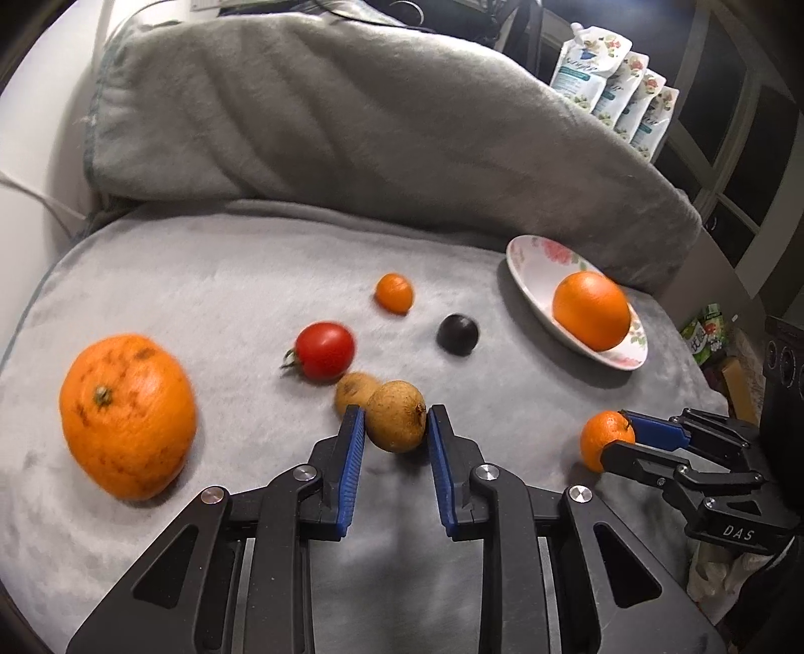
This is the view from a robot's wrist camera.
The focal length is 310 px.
How do the round brown fruit at (396, 421) and the tiny orange fruit at (396, 292) compare, which is closer to the camera?
Answer: round brown fruit
Tell me how wide the red tomato is. Answer in centimeters. A rough figure will do. Leave out the unit.
Answer: 3
Is the width of the tiny orange fruit at (396, 292) above 1 centimetre? Yes or no?
Answer: Yes
Give your best guess for how wide the dark fruit at (458, 333) is. Answer in centimeters. A rough figure will do. Leave out the unit.
Answer: 3
Which has the larger depth value, the dark fruit at (458, 333) or the red tomato?
Answer: dark fruit
Tell me how far it is between the grey pillow at (352, 111) and the round brown fruit at (396, 421). Answer in centimeters. A rough figure will do. Leave out the unit.
Answer: 23
Depth to the grey pillow, please. Answer in centimeters. A rough figure will do. Leave out the unit.
Answer: 20
